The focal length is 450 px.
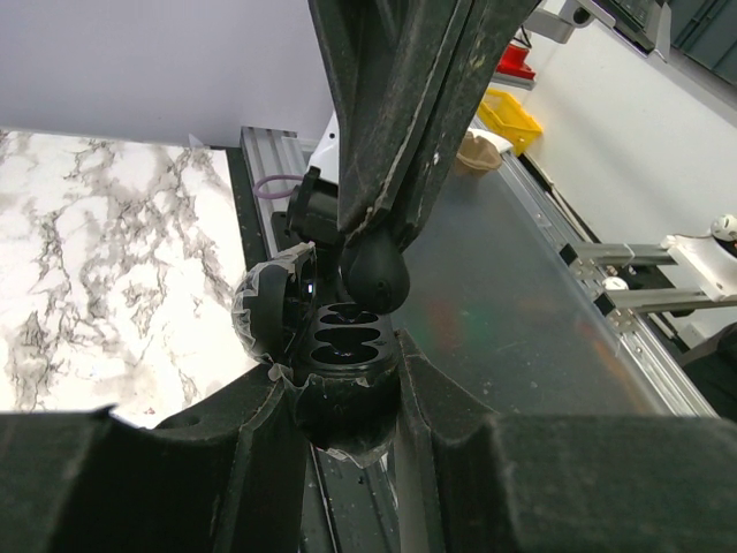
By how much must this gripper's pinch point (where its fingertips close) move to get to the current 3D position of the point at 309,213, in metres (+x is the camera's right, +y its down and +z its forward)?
(-0.058, -0.089, 0.314)

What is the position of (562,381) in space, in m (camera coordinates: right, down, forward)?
(0.254, 0.133, 0.597)

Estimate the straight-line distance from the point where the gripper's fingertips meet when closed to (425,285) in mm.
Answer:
491

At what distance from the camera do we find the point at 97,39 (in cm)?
57.0

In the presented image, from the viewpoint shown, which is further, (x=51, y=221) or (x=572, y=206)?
(x=572, y=206)

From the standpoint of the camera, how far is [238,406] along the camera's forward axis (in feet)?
0.277

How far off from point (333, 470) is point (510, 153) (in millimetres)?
817

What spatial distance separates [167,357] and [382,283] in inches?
16.25

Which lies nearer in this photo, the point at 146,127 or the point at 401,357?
the point at 401,357

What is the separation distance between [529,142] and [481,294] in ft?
8.300

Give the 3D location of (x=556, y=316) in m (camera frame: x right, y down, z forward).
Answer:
(0.282, 0.052, 0.684)

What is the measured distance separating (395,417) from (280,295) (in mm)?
36

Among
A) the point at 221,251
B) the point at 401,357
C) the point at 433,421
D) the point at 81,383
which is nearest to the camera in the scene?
the point at 433,421

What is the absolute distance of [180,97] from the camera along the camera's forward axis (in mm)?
659

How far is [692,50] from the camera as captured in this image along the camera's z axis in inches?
77.20

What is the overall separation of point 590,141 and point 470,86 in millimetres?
2809

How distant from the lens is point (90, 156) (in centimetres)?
59.0

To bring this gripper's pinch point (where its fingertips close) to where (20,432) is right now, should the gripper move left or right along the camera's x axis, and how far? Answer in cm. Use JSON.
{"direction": "left", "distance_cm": 2.0}

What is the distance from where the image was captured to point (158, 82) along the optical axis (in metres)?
0.632

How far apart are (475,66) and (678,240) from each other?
95.5 cm

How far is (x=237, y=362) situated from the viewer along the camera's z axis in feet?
1.524

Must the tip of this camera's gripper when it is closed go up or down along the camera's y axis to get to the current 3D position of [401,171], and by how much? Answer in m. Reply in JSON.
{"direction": "up", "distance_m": 0.039}

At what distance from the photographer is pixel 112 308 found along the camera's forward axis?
458mm

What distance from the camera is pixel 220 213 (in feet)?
1.960

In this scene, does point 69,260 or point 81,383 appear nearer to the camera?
point 81,383

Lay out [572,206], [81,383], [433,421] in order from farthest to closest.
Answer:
[572,206] → [81,383] → [433,421]

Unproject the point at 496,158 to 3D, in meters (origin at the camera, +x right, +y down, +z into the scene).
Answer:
(0.243, -0.239, 0.872)
